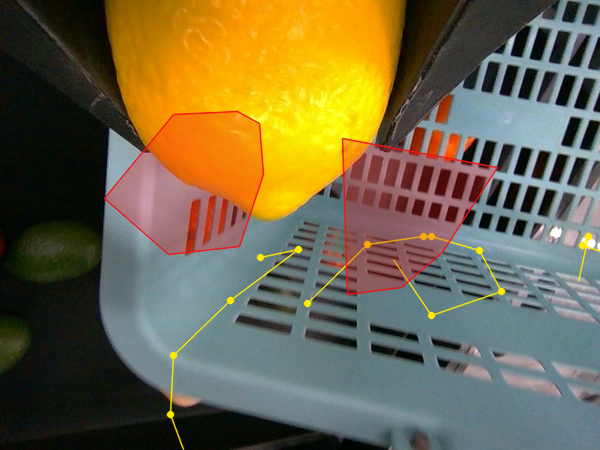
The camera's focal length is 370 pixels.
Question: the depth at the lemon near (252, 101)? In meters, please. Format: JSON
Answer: {"value_m": 0.066}

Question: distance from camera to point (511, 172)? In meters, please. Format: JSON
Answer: {"value_m": 0.285}

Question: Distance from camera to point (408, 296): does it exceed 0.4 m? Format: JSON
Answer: {"value": false}

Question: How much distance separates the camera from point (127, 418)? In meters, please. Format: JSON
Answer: {"value_m": 0.521}

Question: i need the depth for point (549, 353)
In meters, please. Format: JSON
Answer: {"value_m": 0.181}

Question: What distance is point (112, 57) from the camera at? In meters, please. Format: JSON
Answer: {"value_m": 0.078}

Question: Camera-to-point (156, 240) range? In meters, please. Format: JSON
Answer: {"value_m": 0.140}

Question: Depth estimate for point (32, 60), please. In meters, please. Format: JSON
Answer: {"value_m": 0.066}

